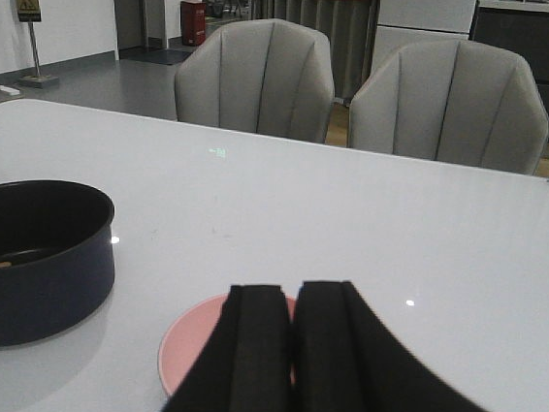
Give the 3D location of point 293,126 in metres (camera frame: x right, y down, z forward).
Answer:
(0.057, -0.239, 1.424)

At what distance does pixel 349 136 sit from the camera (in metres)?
1.304

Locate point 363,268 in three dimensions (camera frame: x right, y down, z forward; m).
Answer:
(0.105, 0.073, 0.566)

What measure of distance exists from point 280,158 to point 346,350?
795 mm

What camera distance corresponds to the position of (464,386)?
0.415 metres

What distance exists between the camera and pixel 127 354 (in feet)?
1.394

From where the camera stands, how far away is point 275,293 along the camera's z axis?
105 millimetres

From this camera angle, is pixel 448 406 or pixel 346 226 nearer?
pixel 448 406

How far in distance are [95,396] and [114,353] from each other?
0.045m

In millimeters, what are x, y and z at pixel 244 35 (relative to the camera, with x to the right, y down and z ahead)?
(-91, -526, 1457)

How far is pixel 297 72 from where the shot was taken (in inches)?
55.03

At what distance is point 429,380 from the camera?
0.077m

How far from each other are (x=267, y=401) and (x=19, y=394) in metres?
0.383

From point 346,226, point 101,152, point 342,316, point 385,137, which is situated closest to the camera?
point 342,316

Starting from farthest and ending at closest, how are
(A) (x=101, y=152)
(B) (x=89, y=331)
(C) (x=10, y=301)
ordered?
(A) (x=101, y=152)
(B) (x=89, y=331)
(C) (x=10, y=301)

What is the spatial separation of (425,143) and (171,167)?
81.1cm

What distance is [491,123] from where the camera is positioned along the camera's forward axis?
1243 millimetres

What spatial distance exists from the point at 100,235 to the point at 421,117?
108.3 centimetres

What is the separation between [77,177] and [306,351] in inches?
28.91

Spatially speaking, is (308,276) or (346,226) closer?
(308,276)

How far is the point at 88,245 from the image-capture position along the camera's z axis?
0.424 metres

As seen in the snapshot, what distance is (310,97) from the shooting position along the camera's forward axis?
135.1 cm
